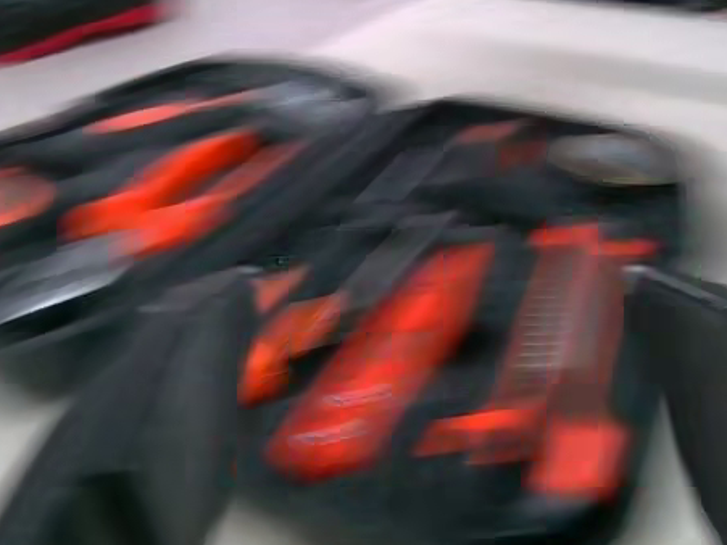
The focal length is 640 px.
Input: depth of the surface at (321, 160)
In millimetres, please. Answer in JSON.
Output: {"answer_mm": 263}
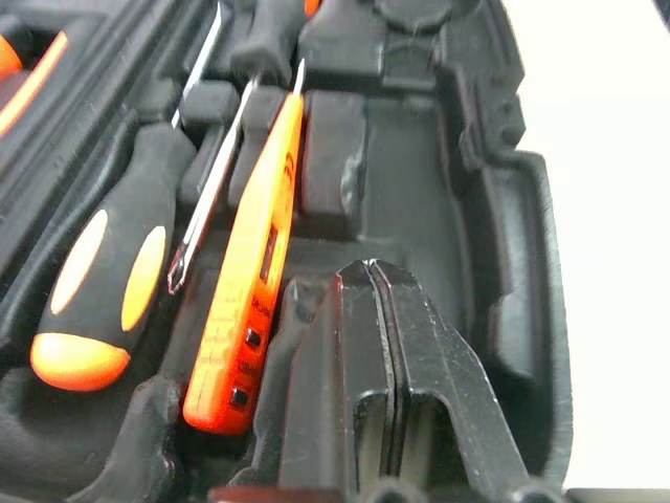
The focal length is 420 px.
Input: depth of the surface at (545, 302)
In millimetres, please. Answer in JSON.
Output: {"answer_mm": 97}
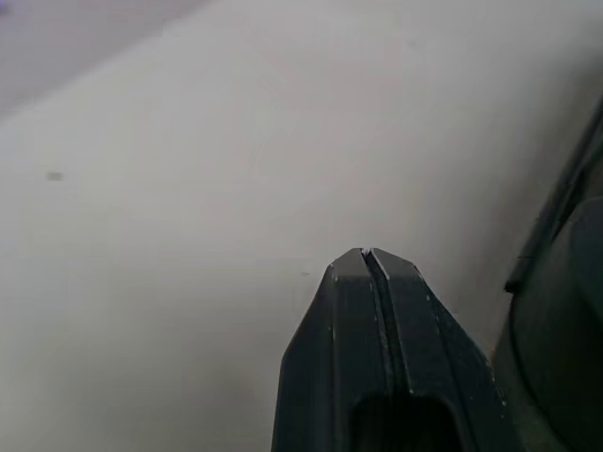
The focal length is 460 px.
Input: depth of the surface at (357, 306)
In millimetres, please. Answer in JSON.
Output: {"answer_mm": 69}
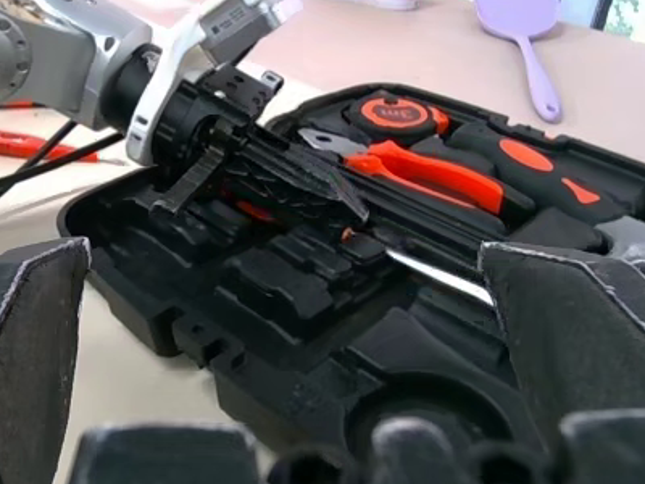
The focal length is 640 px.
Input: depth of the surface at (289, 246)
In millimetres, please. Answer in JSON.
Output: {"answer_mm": 306}
